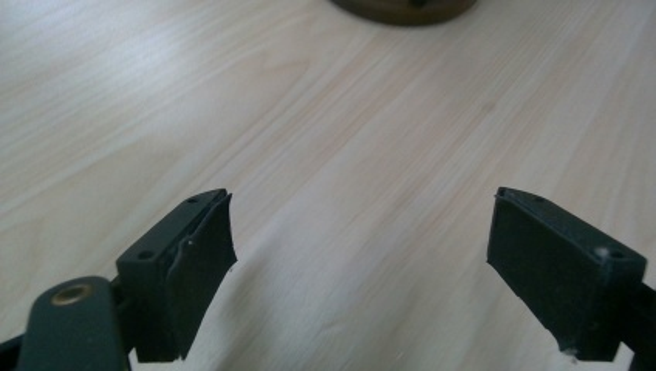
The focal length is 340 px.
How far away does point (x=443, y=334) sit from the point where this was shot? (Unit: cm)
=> In this image, the depth of point (x=443, y=334) is roughly 12.0 cm.
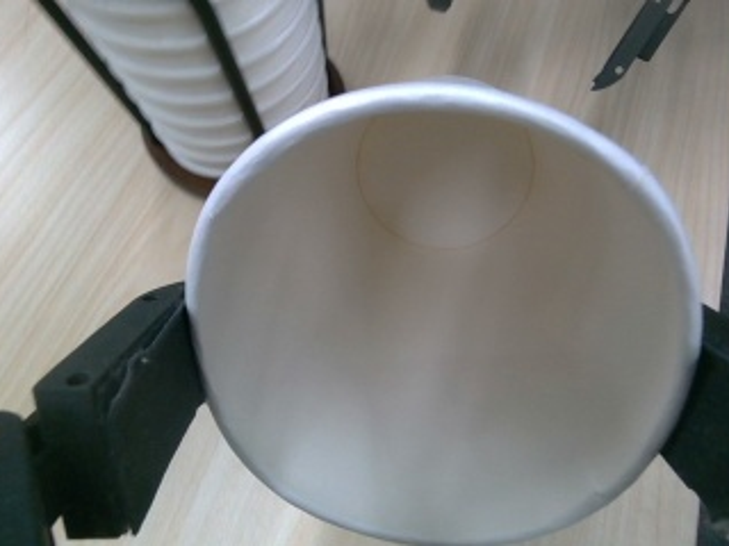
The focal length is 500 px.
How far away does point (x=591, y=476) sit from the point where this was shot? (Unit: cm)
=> In this image, the depth of point (x=591, y=476) is roughly 8.4 cm.
